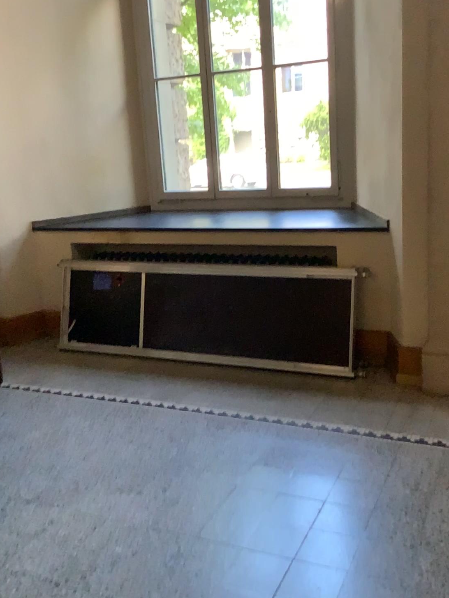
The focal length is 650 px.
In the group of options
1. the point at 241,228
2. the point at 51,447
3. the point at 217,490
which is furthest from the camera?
the point at 241,228

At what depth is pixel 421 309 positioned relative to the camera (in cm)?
370

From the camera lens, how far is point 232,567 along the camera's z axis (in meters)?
2.37

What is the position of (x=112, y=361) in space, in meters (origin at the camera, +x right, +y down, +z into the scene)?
(-0.80, 0.44, 4.68)

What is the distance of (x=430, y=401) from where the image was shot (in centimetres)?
364

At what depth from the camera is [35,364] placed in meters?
4.68

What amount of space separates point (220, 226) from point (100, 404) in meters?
1.50

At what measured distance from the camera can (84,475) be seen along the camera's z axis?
3.08 metres

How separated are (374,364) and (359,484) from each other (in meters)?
1.44

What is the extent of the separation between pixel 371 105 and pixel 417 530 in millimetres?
2502

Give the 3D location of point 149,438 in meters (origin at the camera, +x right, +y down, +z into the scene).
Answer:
(-0.39, 0.72, 3.43)

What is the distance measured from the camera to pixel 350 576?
2.28 m

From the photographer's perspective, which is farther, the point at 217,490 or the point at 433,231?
the point at 433,231

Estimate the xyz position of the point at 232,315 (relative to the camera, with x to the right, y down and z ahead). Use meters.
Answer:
(0.06, 0.11, 4.40)

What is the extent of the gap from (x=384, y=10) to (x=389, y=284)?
162cm

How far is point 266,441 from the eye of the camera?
332 centimetres

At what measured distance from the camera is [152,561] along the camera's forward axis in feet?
7.97

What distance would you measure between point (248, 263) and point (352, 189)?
2.87 feet

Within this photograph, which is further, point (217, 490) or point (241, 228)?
point (241, 228)

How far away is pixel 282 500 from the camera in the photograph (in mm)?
2773

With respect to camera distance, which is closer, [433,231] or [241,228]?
[433,231]

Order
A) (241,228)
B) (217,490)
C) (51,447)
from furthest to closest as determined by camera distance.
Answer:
(241,228), (51,447), (217,490)

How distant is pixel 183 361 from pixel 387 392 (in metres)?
1.42
